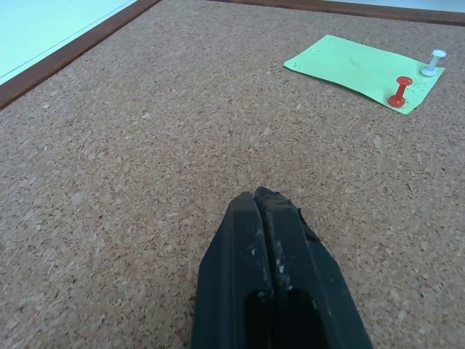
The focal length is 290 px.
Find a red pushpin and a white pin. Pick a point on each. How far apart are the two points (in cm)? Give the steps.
Red pushpin: pixel (399, 91), depth ≈ 13.8 cm
White pin: pixel (435, 61), depth ≈ 15.2 cm
Gap in the image plane ≈ 3.5 cm
Depth gap = 15.2 - 13.8 = 1.4 cm
Distance = √(gap in the image plane² + depth gap²) = √(3.5² + 1.4²) = 3.8 cm
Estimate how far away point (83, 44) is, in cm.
20.2
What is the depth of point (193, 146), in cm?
13.0
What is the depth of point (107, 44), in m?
0.200
